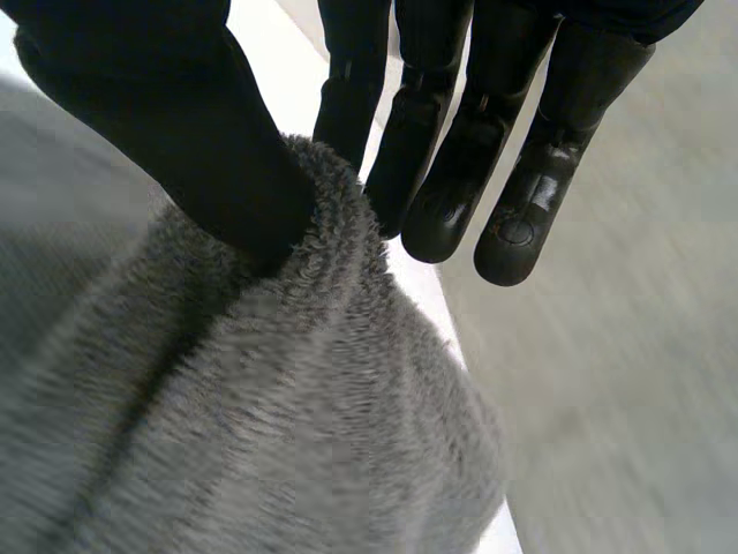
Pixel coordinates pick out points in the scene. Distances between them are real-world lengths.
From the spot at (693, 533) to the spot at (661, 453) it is 8.0 cm.
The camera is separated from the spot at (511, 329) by 65.5 cm.
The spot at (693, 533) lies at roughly 47.9 cm from the camera.
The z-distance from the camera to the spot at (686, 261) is 56.6 cm.
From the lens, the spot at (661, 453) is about 51.5 cm away.
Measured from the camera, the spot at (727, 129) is 59.1 cm away.
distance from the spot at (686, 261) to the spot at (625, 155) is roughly 18.0 cm
